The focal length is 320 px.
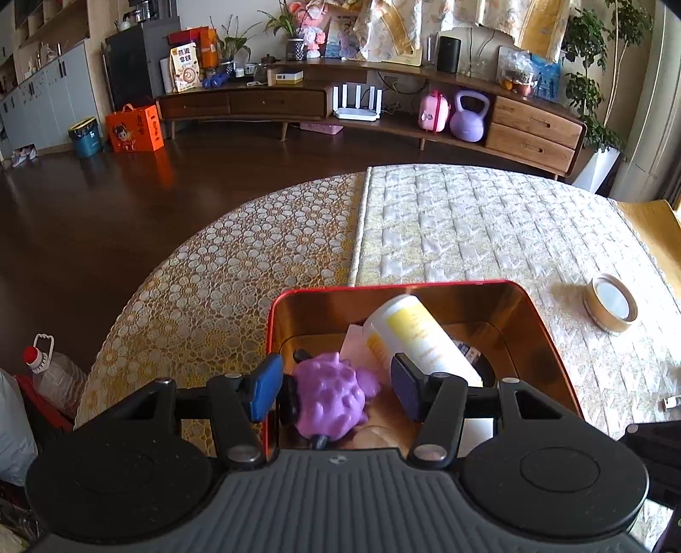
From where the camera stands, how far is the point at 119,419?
0.062 meters

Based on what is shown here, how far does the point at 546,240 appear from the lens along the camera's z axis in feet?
1.174

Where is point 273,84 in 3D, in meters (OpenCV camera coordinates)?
(-0.341, -1.067, 1.450)

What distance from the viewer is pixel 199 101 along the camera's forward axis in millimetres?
1578

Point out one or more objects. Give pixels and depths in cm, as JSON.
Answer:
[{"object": "long wooden sideboard", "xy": [383, 106], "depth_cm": 164.7}, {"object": "purple kettlebell", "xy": [467, 116], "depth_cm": 133.4}, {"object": "wifi router", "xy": [357, 113], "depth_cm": 155.5}]

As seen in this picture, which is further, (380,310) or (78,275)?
(78,275)

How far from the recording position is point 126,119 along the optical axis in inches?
61.90

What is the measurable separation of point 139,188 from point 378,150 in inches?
52.06

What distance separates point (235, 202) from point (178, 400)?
4.344 feet

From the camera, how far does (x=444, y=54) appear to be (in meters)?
1.306

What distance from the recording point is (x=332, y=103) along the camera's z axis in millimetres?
1524

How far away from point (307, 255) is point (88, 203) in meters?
1.768

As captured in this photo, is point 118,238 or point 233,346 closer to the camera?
point 233,346

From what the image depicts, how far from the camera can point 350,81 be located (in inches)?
58.01

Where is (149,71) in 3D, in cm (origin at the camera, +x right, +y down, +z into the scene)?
(-120.7, -136.2, 144.0)

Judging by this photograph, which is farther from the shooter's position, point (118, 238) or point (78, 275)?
point (118, 238)

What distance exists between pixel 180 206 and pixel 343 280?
49.34 inches

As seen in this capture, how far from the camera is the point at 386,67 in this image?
1337mm
